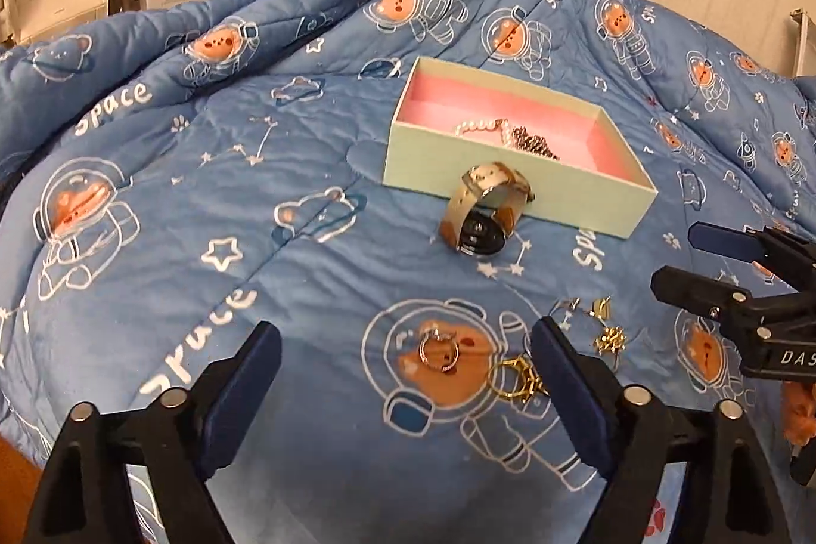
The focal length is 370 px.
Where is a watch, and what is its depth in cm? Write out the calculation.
Pixel: (475, 231)
Opposite edges: (458, 250), (509, 167)
Size in the image = √((509 - 458)² + (250 - 167)²) = 97 px
True size ≈ 5.9 cm
Distance from the camera = focal length · true size / size in the image = 370 · 5.9 / 97 = 22.5 cm
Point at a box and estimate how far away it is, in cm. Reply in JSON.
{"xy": [598, 188], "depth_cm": 22.8}
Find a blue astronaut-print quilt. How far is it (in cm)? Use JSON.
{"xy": [201, 153], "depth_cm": 23.0}
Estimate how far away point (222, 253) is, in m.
0.18
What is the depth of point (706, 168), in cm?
42.1
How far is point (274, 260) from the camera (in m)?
0.18
